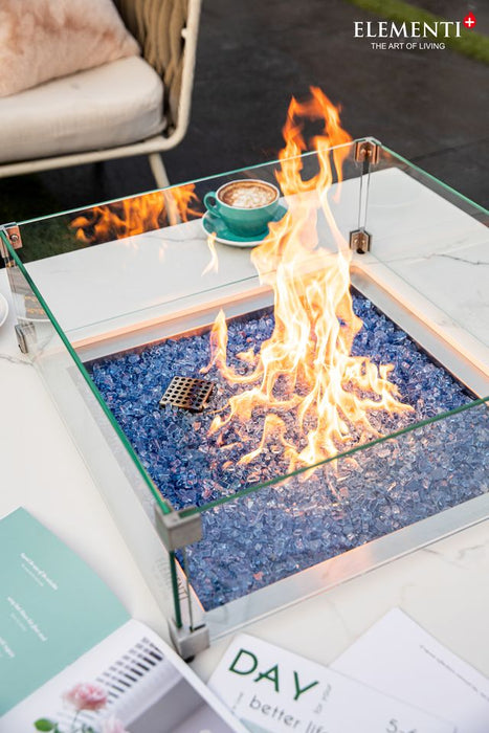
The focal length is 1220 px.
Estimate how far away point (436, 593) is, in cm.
155.5
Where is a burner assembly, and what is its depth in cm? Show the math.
Location: (187, 394)
Endpoints: (161, 397), (212, 392)
Apparent span = √((212 - 161)² + (397 - 392)²) = 51 px
Real span ≈ 7.6 cm
Depth = focal length · real span / apparent span = 1220 · 7.6 / 51 = 181.8 cm
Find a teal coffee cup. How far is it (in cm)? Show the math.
Location: (244, 205)
Endpoints: (204, 203), (278, 206)
Apparent span = √((278 - 204)² + (206 - 203)²) = 74 px
Real span ≈ 12.1 cm
Depth = focal length · real span / apparent span = 1220 · 12.1 / 74 = 199.5 cm
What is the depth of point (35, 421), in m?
1.776
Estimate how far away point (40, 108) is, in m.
2.416
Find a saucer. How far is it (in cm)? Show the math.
Location: (229, 235)
Endpoints: (205, 230), (281, 218)
Apparent span = √((281 - 205)² + (230 - 218)²) = 77 px
Real span ≈ 12.8 cm
Depth = focal length · real span / apparent span = 1220 · 12.8 / 77 = 202.8 cm
